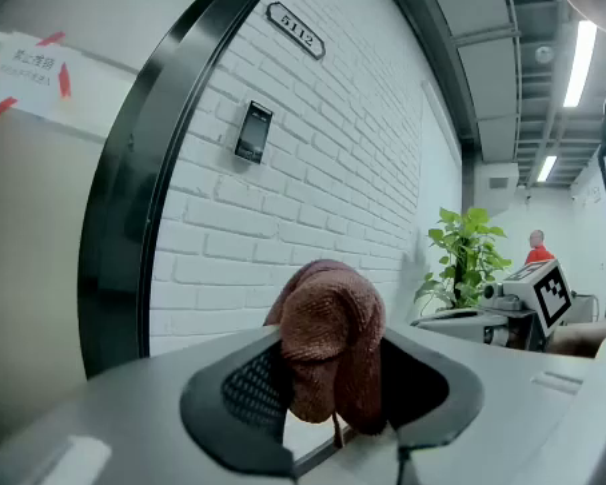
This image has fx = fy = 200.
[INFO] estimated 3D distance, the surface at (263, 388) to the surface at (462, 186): 4.00m.
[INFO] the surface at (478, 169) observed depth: 2.66m.
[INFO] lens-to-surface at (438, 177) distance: 1.66m.
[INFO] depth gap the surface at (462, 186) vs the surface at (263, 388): 2.69m.
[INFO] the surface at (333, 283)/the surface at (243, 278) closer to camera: The surface at (333, 283).
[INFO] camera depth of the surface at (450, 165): 2.10m.
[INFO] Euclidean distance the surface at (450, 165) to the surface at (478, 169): 1.37m.
